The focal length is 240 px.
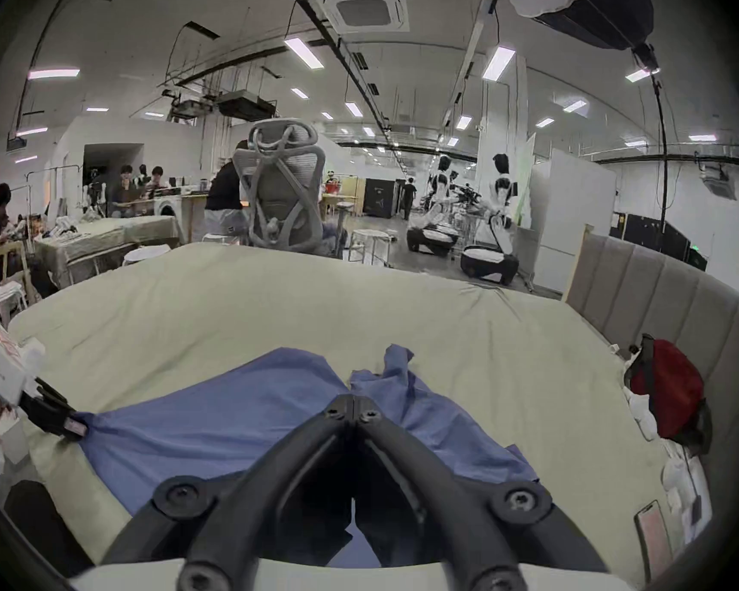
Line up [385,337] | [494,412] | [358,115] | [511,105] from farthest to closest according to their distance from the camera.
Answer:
[358,115] > [511,105] > [385,337] > [494,412]

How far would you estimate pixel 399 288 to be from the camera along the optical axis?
0.830 m

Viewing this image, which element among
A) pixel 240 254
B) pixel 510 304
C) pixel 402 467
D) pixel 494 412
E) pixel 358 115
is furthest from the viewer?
pixel 358 115

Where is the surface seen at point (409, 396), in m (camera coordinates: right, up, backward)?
(0.062, -0.155, -0.354)

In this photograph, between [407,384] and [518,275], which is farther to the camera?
[518,275]

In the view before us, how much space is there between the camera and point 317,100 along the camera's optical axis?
5.644 meters

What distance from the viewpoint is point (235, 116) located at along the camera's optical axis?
497.6 centimetres

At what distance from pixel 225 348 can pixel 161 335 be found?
17.1cm

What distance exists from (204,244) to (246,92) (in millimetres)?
6079

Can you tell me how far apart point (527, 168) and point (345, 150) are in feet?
18.088

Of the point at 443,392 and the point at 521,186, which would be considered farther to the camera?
the point at 521,186

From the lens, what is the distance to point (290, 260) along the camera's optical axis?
995 mm

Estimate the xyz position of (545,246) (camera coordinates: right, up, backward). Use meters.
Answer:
(2.135, 0.572, -2.425)

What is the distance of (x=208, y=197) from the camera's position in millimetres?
1395

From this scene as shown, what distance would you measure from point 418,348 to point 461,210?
11.535ft

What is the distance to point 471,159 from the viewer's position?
6.195 meters

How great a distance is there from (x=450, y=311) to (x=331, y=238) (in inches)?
42.33

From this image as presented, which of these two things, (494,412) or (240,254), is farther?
(240,254)

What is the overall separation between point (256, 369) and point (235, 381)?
0.138 ft

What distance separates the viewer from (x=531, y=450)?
27.1 centimetres

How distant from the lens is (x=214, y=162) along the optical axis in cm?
552.9

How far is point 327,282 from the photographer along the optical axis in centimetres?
80.5

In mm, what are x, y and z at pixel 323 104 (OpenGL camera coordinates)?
(-1329, 5747, -5771)
